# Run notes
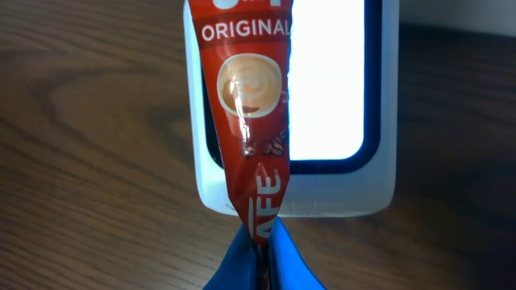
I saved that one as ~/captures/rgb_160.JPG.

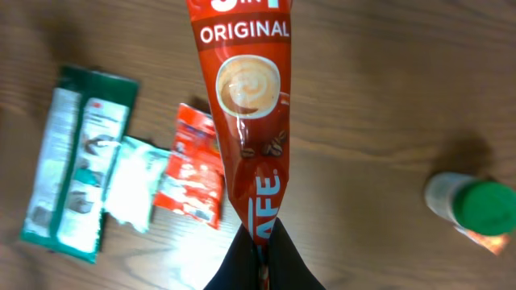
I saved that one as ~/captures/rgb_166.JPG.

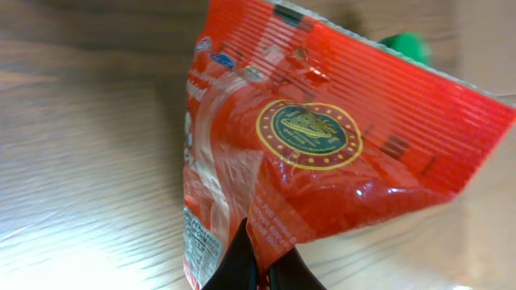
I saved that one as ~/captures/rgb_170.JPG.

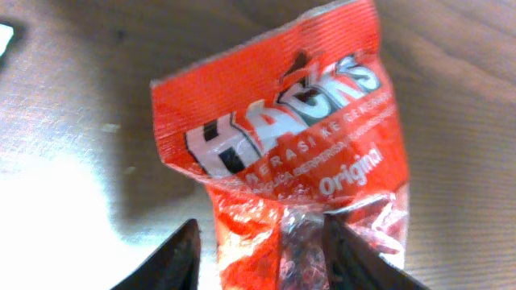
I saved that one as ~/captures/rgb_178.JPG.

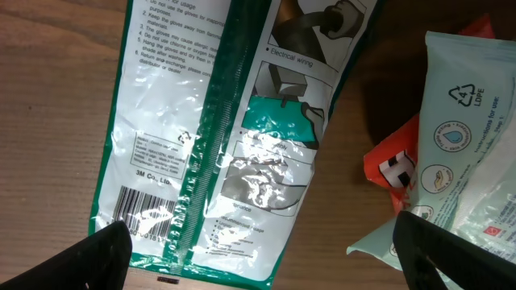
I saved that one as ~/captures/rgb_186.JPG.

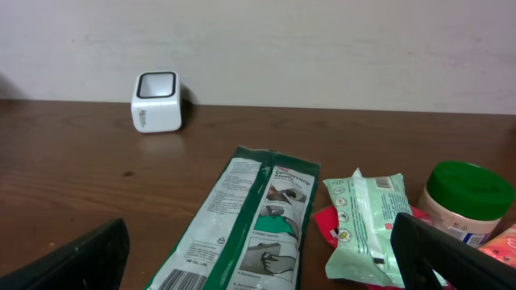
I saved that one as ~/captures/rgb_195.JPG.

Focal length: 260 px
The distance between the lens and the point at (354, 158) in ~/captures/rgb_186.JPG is 7.2 inches.
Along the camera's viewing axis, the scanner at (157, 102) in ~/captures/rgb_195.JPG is 18.3 inches out.
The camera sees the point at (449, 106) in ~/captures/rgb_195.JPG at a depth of 22.6 inches.
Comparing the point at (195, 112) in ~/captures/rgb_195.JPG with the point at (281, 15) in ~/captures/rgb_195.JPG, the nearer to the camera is the point at (281, 15) in ~/captures/rgb_195.JPG.
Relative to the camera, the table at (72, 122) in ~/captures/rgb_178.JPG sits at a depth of 3.8 inches.
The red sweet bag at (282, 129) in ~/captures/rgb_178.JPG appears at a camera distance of 3.3 inches.
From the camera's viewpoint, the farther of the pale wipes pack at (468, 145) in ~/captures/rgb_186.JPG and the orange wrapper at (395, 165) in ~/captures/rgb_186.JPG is the orange wrapper.
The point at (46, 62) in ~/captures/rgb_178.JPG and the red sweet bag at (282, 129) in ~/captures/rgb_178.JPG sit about 3.4 inches from each other.
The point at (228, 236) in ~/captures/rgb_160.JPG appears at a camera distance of 7.0 inches.
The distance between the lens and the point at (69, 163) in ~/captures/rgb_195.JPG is 16.4 inches.
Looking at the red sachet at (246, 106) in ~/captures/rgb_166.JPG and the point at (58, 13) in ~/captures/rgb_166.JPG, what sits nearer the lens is the red sachet at (246, 106) in ~/captures/rgb_166.JPG.
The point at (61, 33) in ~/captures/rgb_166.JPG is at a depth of 16.8 inches.
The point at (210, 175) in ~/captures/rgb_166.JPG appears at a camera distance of 14.8 inches.
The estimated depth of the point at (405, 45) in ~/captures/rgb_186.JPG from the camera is 6.4 inches.
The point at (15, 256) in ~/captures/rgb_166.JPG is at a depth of 17.4 inches.
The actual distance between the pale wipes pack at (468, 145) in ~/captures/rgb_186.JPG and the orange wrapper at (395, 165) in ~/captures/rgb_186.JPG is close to 1.4 inches.
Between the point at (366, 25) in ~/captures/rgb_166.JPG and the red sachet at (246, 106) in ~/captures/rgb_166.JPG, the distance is 15.8 inches.
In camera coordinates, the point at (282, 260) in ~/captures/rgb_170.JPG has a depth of 2.5 inches.
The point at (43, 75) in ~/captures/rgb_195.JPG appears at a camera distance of 23.5 inches.
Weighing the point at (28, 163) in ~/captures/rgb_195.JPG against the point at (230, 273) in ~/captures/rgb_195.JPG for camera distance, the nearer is the point at (230, 273) in ~/captures/rgb_195.JPG.
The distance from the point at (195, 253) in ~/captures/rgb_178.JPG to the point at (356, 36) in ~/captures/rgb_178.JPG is 4.1 inches.
